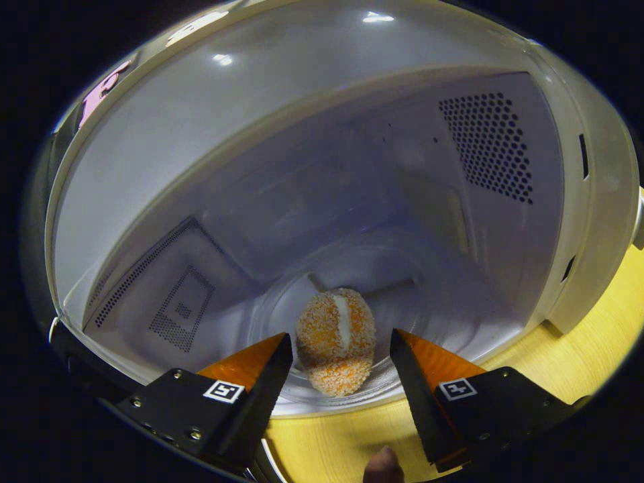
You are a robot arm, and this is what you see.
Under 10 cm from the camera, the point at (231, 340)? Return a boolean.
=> False
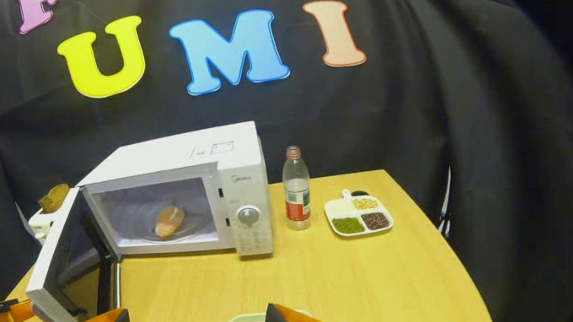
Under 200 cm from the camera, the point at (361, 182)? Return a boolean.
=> True
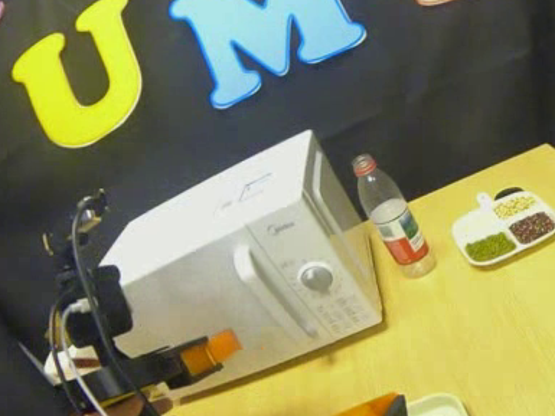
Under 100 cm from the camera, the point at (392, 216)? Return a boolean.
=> True
